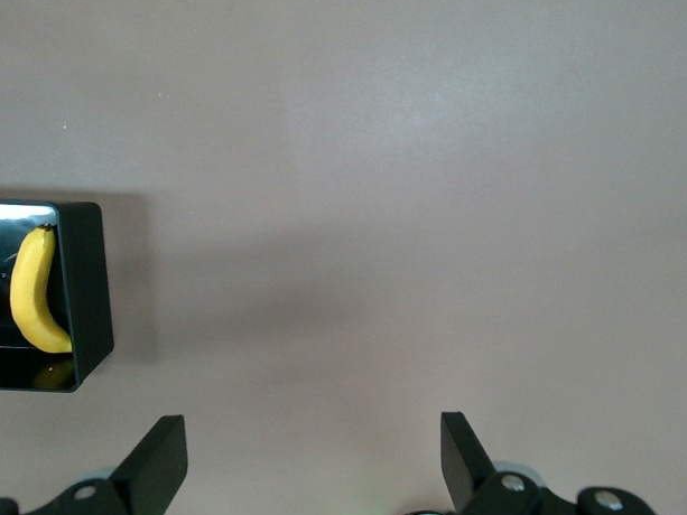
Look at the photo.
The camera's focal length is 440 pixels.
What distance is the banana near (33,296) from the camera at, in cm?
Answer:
55.9 cm
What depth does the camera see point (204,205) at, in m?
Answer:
0.587 m
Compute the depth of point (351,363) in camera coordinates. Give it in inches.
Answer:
24.7 in
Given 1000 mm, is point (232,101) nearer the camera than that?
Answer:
Yes
